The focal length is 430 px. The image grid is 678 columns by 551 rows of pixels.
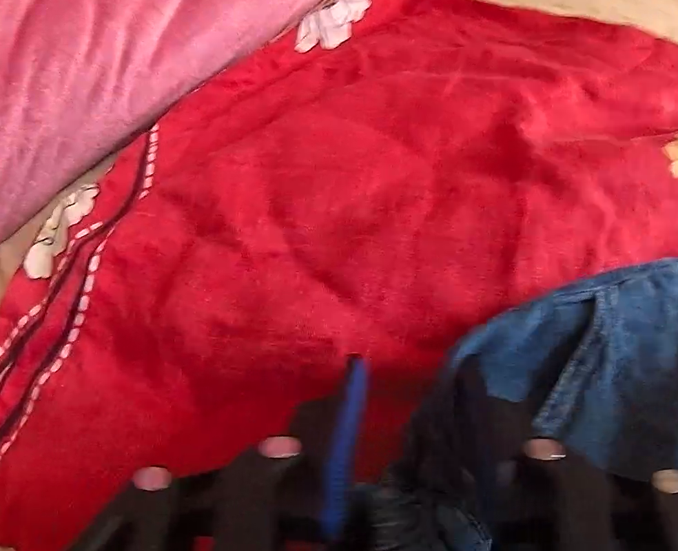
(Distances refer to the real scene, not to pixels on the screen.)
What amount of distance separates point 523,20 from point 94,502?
17.31 inches

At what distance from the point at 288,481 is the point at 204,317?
9.5cm

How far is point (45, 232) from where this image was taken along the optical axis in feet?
0.586

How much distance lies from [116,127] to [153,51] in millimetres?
50

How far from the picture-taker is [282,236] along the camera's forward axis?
0.168 meters

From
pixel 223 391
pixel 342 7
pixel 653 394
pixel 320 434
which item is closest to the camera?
pixel 320 434

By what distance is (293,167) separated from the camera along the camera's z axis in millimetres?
186

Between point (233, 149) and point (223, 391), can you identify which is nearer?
point (223, 391)

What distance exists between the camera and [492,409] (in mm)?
89

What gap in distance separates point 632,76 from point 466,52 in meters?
0.132

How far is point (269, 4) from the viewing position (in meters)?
0.261

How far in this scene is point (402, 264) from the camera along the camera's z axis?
157 mm

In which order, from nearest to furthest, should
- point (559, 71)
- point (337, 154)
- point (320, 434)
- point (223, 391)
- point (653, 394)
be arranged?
point (320, 434) → point (653, 394) → point (223, 391) → point (337, 154) → point (559, 71)

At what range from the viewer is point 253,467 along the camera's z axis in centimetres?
7.3

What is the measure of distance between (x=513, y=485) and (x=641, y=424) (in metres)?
0.072

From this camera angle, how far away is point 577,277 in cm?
14.7

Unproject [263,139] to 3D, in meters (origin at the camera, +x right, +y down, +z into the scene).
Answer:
(-0.038, -0.066, 0.200)

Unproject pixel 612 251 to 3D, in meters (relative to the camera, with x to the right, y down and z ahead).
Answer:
(0.114, -0.010, 0.151)

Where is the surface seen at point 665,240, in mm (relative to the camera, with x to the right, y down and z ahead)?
(149, -16, 153)

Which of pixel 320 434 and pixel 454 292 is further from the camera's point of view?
pixel 454 292

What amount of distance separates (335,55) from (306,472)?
0.287 m

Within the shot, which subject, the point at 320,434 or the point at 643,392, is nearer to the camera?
the point at 320,434

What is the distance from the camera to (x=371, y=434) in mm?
130
